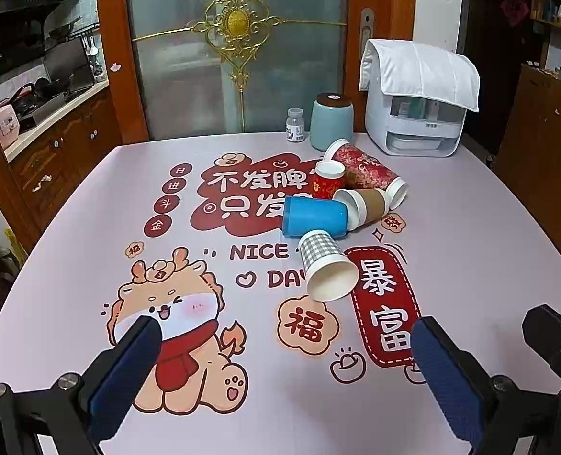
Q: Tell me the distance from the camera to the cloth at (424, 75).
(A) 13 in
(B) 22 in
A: B
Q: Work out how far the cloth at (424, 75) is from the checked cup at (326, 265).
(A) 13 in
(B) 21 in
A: B
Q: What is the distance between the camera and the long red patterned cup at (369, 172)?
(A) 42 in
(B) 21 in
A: B
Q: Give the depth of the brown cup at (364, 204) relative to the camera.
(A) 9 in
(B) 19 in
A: B
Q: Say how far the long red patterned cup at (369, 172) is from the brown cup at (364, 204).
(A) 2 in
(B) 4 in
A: B
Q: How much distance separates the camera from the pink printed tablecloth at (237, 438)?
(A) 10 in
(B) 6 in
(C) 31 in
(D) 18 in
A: A
